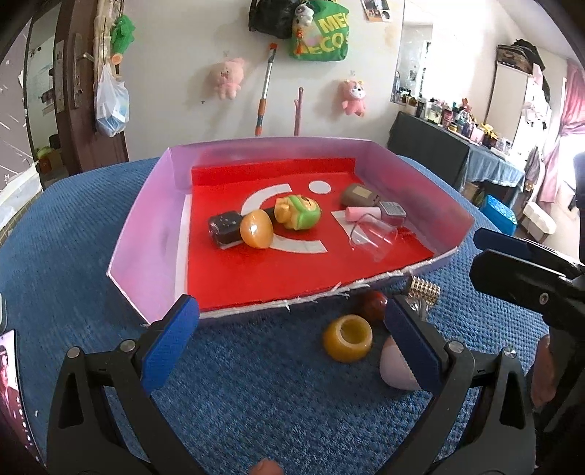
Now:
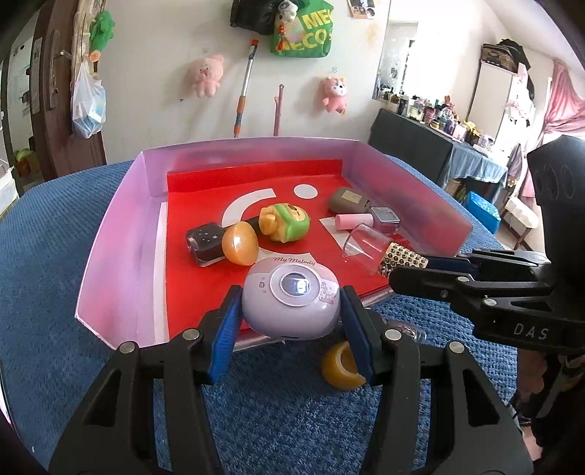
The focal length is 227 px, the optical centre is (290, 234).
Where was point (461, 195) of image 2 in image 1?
[479, 199]
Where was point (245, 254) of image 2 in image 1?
[261, 238]
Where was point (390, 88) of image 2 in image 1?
[408, 91]
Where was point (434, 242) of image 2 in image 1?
[441, 236]
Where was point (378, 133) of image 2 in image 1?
[397, 136]
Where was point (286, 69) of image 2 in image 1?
[306, 72]
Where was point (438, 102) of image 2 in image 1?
[455, 105]
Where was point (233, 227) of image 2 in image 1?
[250, 215]
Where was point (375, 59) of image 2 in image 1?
[392, 62]
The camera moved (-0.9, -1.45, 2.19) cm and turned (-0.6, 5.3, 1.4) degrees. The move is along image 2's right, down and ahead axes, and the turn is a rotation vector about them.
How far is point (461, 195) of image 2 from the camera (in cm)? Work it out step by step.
Same point in image 1: (479, 199)
Lens distortion: too large to triangulate
Depth by eye ≈ 171.0 cm
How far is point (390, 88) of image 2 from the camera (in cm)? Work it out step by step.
Same point in image 1: (408, 91)
Lens distortion: too large to triangulate
Depth by eye ≈ 129.0 cm
